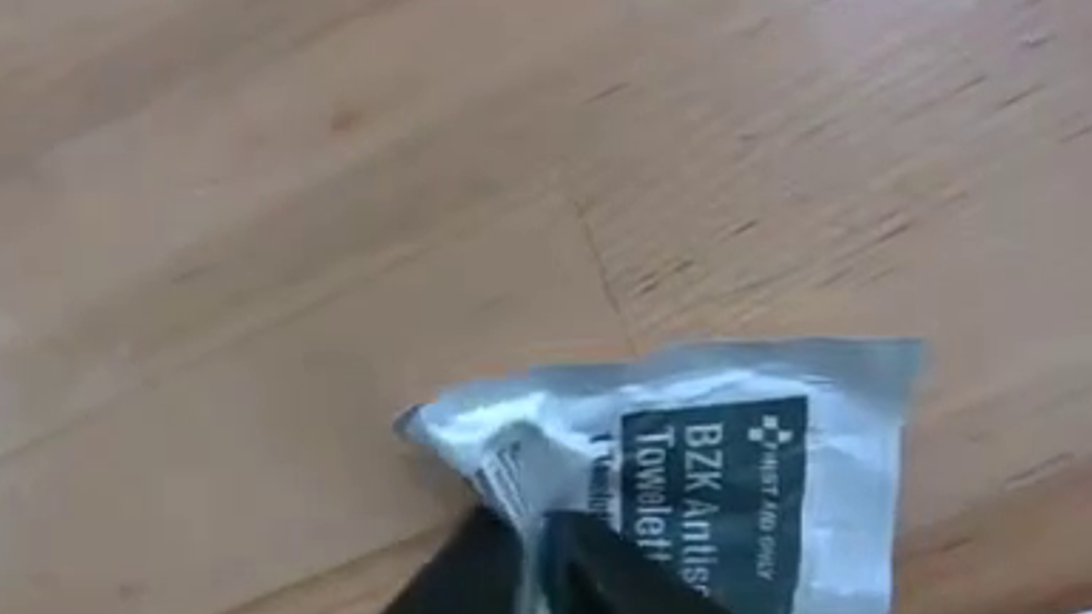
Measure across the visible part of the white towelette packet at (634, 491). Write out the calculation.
Actual size ≈ 4.6 cm
Edge pixels: (465, 473), (894, 521)
Size in the image = sqrt((894 - 465)^2 + (521 - 473)^2) = 432 px
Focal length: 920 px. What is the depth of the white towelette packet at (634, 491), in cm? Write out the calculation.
Depth = focal length * actual size / size in the image = 920 * 4.6 / 432 = 9.8 cm
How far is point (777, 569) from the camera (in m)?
0.099
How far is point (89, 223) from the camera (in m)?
0.087
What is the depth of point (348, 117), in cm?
8.2
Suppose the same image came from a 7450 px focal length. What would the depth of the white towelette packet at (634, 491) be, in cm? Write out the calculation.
Depth = focal length * actual size / size in the image = 7450 * 4.6 / 432 = 79.3 cm
